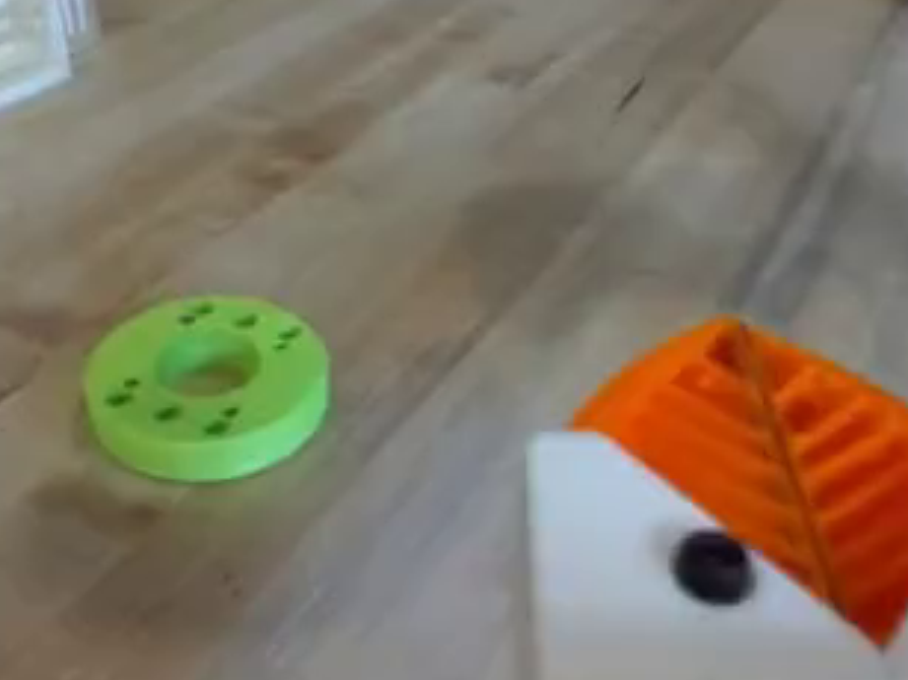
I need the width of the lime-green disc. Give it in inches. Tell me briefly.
The lime-green disc has a width of 3 inches.
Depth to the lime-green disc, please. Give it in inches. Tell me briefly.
Seen from the camera, the lime-green disc lies at a depth of 17 inches.
